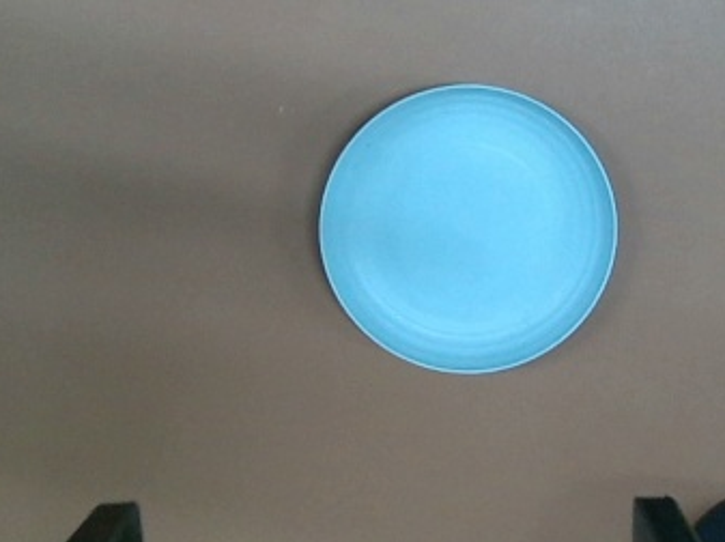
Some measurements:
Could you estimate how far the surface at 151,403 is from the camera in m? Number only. 0.642
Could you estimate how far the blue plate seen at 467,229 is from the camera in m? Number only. 0.576
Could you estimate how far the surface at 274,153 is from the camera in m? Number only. 0.579
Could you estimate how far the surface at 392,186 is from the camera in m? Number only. 0.573
